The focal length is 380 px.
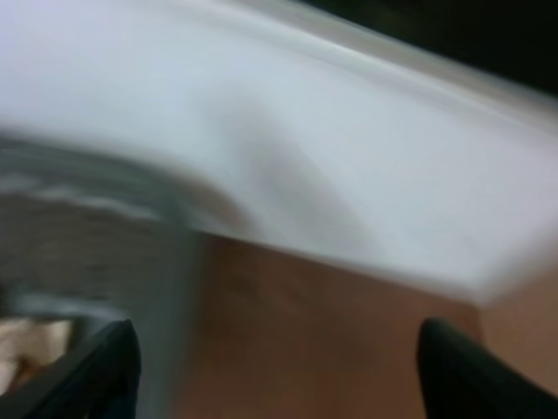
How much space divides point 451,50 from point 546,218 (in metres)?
0.328

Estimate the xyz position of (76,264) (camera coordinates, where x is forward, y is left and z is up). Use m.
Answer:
(0.482, 0.253, -0.069)

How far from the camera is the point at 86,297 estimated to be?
479 millimetres

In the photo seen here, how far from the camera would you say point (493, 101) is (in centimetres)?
42.6

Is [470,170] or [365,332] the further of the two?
[365,332]

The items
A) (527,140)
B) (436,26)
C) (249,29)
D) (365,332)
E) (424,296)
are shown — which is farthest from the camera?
(424,296)

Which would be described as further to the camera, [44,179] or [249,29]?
[44,179]

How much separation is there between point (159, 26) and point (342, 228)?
1.256 ft

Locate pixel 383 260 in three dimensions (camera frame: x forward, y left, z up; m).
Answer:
(0.670, -0.187, -0.091)

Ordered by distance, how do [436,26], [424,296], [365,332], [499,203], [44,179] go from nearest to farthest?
[436,26] → [44,179] → [499,203] → [365,332] → [424,296]

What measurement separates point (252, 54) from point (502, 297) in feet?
2.001

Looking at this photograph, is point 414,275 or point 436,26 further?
point 414,275

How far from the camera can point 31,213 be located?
1.546ft

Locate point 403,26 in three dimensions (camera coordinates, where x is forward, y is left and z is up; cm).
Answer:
(39.0, -13.2, 19.3)

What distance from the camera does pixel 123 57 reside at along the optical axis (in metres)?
0.397

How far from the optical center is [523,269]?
642 mm

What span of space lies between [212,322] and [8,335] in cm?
24.1

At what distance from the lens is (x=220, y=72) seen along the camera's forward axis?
1.322 ft

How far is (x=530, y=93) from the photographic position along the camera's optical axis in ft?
1.391

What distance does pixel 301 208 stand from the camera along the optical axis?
57.1 centimetres

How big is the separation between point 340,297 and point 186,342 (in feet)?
0.865

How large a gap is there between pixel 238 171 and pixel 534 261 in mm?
525

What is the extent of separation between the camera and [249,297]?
0.599 meters
